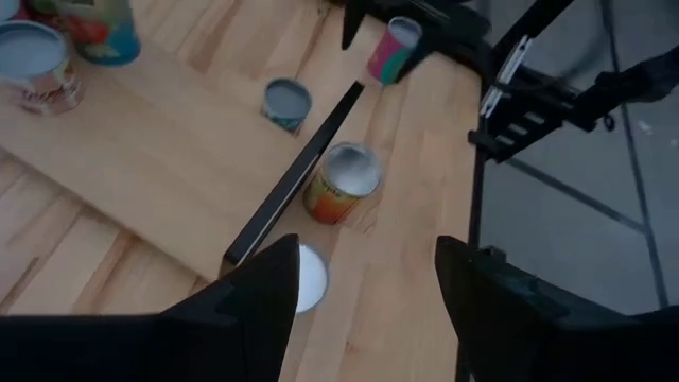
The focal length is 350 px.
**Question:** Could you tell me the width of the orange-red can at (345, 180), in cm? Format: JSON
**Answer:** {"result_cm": 5.6}

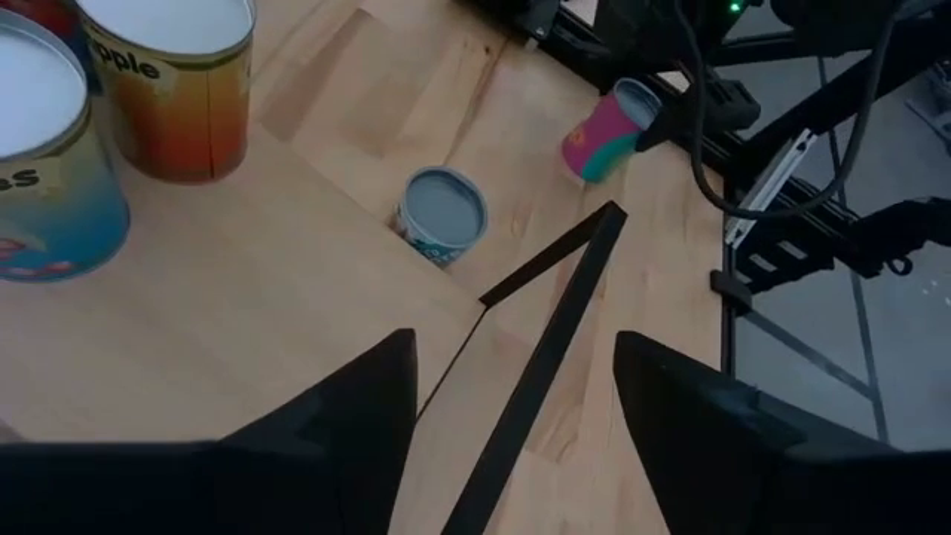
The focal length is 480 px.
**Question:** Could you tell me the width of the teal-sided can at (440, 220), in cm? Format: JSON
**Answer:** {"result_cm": 6.2}

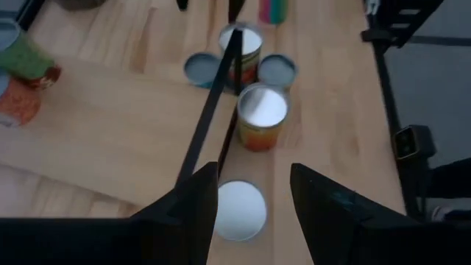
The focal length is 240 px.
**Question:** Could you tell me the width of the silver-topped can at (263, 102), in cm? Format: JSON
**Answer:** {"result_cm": 6.1}

